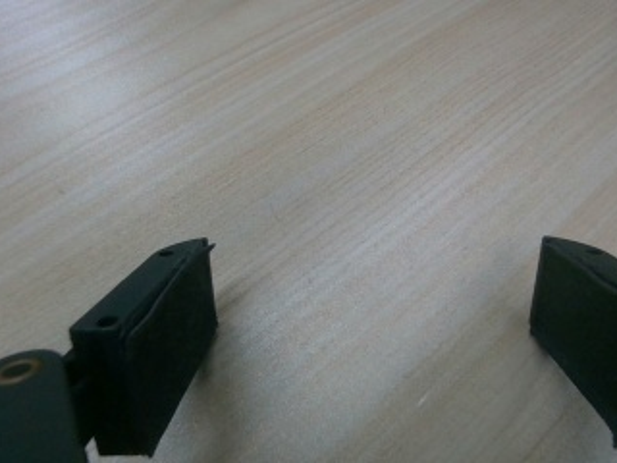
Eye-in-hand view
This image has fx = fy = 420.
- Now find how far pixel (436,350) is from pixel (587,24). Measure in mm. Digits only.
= 146
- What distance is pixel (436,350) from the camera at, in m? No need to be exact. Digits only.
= 0.10
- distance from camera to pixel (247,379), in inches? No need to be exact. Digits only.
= 4
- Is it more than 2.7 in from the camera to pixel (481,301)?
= Yes
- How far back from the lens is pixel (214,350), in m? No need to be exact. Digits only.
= 0.10
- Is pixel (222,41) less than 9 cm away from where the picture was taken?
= No
